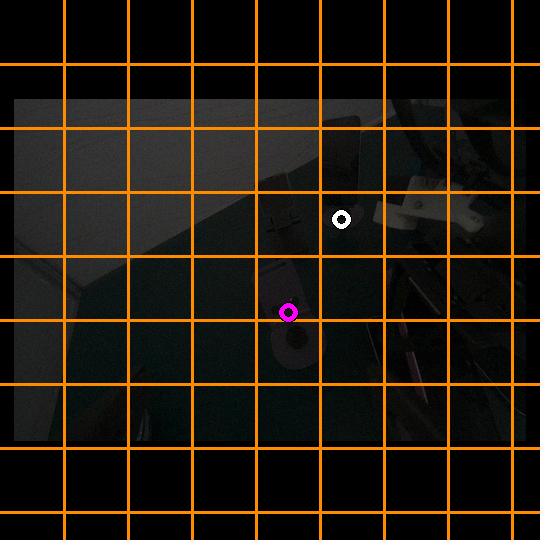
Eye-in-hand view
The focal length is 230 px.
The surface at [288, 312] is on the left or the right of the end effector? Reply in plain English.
The surface at [288, 312] is positioned to the gripper's right.

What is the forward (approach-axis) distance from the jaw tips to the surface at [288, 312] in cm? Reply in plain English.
In the gripper's forward direction, the gap from the tips to the surface at [288, 312] measures 18.2 centimetres.

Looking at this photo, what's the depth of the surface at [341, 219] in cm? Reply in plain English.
The distance between the lens and the surface at [341, 219] is 48.3 centimetres.

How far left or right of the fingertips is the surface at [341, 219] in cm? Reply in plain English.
The arm's lateral step to align the jaws with the surface at [341, 219] is 18.6 centimetres to the right.

